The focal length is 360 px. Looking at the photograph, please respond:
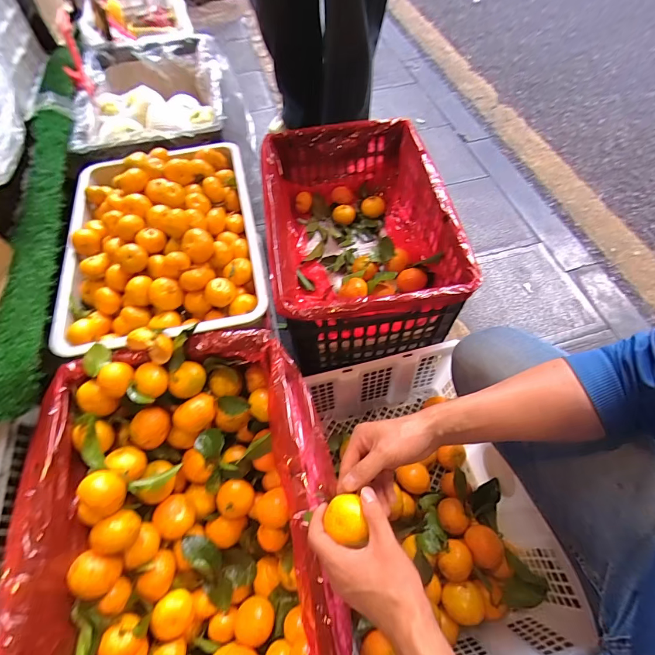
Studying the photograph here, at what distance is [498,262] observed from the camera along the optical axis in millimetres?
1012

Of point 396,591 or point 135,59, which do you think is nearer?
point 396,591

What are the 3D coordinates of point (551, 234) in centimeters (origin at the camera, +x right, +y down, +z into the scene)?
(65.6, -27.2, 106.3)

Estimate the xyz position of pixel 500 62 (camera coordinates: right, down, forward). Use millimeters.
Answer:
(923, -1411, 1929)

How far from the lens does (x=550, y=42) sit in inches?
77.20

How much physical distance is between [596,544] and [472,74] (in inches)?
88.63

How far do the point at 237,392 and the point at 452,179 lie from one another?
3.424 ft

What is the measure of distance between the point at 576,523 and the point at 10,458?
754mm

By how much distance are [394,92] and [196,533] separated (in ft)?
5.924

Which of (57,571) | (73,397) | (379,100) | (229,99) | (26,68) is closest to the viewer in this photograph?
(57,571)

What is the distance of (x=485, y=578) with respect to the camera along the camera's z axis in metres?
0.602

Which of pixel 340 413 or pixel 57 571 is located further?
pixel 340 413

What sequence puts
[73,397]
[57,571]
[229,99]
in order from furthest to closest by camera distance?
[229,99] > [73,397] > [57,571]

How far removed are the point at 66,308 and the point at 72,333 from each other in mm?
58

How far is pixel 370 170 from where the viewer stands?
93.9 centimetres

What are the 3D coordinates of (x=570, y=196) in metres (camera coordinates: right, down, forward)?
(0.895, -0.484, 1.335)

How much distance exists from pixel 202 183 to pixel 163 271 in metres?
0.228

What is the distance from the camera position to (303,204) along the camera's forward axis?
943 millimetres

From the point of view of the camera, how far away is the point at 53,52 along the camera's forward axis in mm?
863

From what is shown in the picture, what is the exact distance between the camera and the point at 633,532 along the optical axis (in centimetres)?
39.4

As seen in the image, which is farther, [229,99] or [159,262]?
[229,99]

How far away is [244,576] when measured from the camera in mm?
592

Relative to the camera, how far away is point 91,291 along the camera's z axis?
0.637 meters
